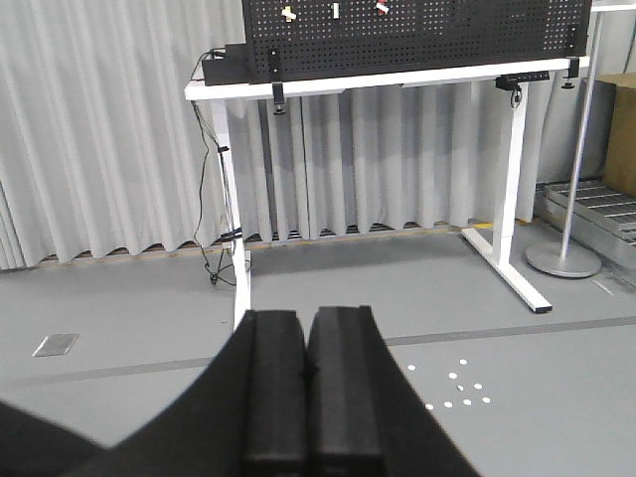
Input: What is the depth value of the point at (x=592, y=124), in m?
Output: Approximately 2.357 metres.
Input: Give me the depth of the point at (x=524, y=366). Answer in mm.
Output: Somewhere near 1453 millimetres.
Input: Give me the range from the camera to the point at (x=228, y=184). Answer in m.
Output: The point at (x=228, y=184) sits about 1.696 metres away.
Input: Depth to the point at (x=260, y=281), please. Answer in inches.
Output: I'd estimate 79.6 inches.
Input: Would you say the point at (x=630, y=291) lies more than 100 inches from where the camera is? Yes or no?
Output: No.
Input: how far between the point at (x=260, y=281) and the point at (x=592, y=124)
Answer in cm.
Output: Somewhere around 174.5 centimetres.
